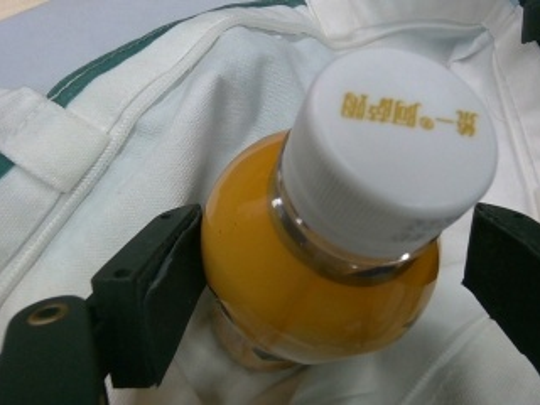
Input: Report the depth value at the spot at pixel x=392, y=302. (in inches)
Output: 2.5 in
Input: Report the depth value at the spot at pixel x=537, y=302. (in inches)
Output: 2.7 in
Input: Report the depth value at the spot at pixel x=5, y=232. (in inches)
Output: 4.8 in
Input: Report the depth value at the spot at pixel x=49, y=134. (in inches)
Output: 5.0 in
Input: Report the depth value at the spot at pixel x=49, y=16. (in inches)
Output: 10.6 in
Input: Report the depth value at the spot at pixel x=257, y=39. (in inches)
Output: 5.9 in
